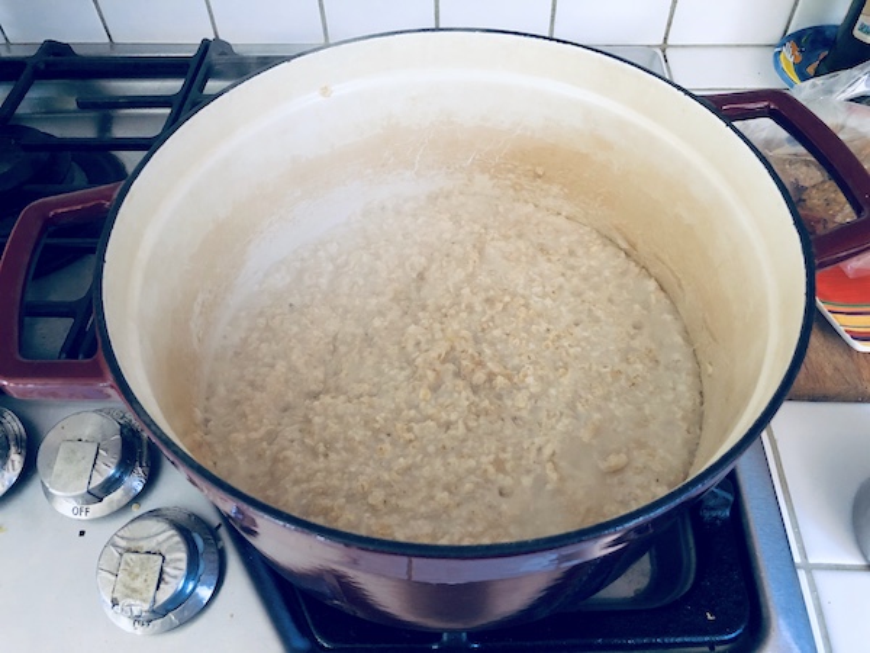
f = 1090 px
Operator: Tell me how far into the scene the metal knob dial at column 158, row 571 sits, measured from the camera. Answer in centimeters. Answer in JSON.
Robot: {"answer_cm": 44.8}
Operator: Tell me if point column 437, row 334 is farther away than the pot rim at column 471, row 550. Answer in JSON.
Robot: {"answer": true}
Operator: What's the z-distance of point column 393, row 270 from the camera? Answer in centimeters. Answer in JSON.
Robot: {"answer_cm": 57.6}
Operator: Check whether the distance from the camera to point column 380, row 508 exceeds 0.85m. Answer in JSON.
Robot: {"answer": false}
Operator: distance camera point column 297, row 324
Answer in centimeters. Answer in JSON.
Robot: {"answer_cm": 55.8}
